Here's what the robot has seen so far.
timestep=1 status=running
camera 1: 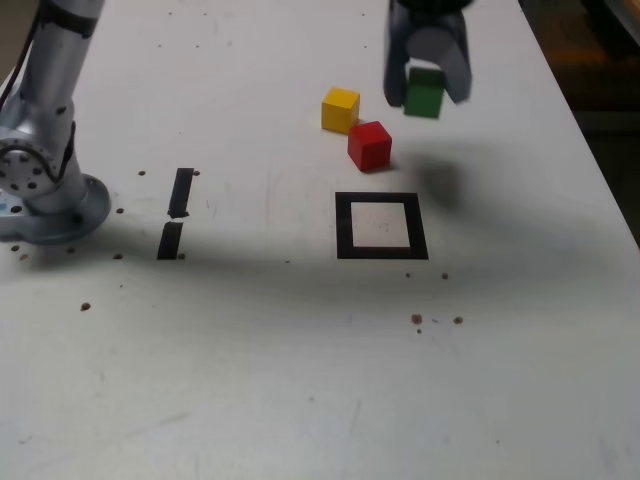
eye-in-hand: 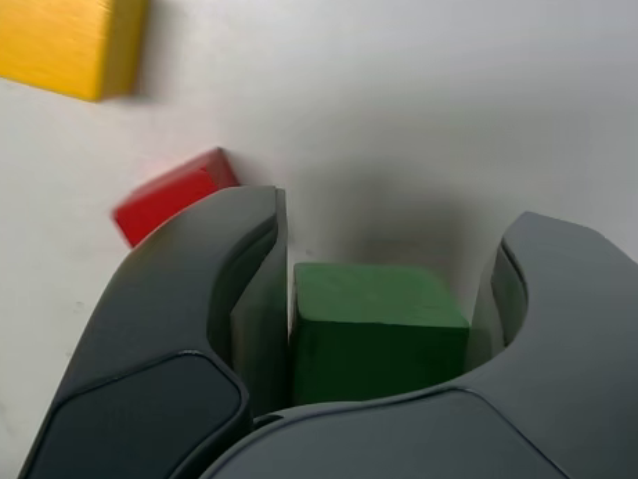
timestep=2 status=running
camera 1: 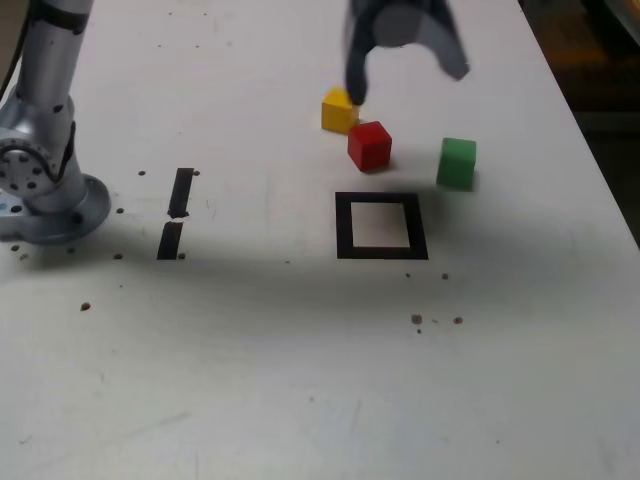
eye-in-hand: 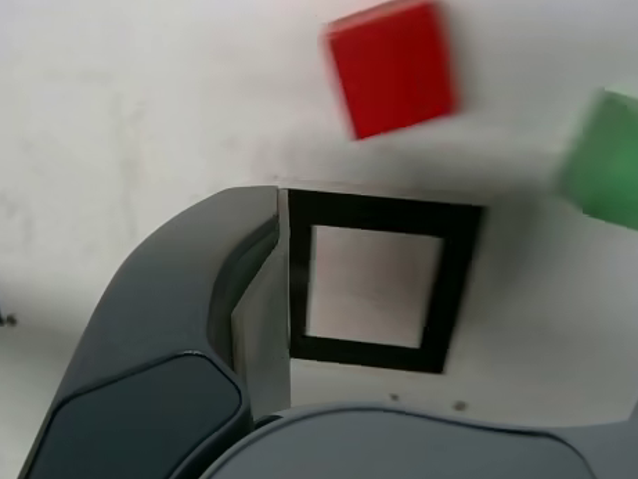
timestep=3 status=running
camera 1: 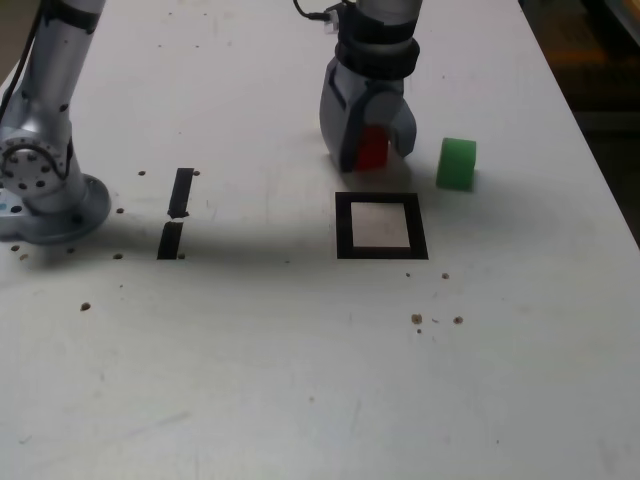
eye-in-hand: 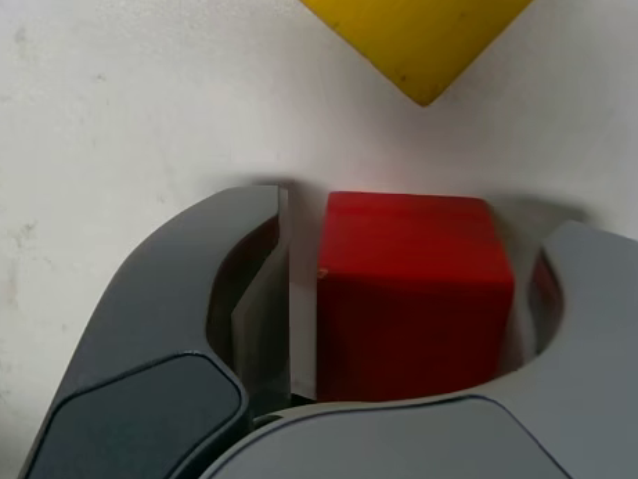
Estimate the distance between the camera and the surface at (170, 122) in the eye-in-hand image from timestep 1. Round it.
The scene depth at the surface at (170, 122) in the eye-in-hand image from timestep 1 is 0.22 metres.
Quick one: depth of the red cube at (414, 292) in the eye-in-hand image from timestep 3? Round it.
From where the picture was taken, the red cube at (414, 292) in the eye-in-hand image from timestep 3 is about 0.11 metres away.
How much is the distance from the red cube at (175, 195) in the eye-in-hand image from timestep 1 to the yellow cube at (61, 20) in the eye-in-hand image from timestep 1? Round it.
The 3D distance between the red cube at (175, 195) in the eye-in-hand image from timestep 1 and the yellow cube at (61, 20) in the eye-in-hand image from timestep 1 comes to 0.07 metres.
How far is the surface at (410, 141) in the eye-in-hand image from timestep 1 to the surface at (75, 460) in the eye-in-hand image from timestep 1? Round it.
Measured point to point, the surface at (410, 141) in the eye-in-hand image from timestep 1 and the surface at (75, 460) in the eye-in-hand image from timestep 1 are 0.19 metres apart.
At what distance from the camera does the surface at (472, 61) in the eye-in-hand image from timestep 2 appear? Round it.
From where the picture was taken, the surface at (472, 61) in the eye-in-hand image from timestep 2 is about 0.23 metres away.
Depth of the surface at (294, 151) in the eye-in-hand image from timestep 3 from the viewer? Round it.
Measured from the camera, the surface at (294, 151) in the eye-in-hand image from timestep 3 is 0.14 metres away.
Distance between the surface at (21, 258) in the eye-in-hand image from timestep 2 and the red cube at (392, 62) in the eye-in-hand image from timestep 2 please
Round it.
Taking depth into account, the surface at (21, 258) in the eye-in-hand image from timestep 2 and the red cube at (392, 62) in the eye-in-hand image from timestep 2 are 0.22 metres apart.
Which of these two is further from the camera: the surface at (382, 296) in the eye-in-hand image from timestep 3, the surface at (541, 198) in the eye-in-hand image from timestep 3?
Comparing the surface at (541, 198) in the eye-in-hand image from timestep 3 and the surface at (382, 296) in the eye-in-hand image from timestep 3, the more distant object is the surface at (541, 198) in the eye-in-hand image from timestep 3.
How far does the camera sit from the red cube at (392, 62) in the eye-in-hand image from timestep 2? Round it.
The estimated depth of the red cube at (392, 62) in the eye-in-hand image from timestep 2 from the camera is 0.21 metres.
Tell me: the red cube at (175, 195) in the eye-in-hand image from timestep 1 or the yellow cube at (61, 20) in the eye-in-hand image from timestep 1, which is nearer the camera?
Out of the red cube at (175, 195) in the eye-in-hand image from timestep 1 and the yellow cube at (61, 20) in the eye-in-hand image from timestep 1, closest to the camera is the yellow cube.
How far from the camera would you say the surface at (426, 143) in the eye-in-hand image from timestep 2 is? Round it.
Relative to the camera, the surface at (426, 143) in the eye-in-hand image from timestep 2 sits at a depth of 0.25 metres.
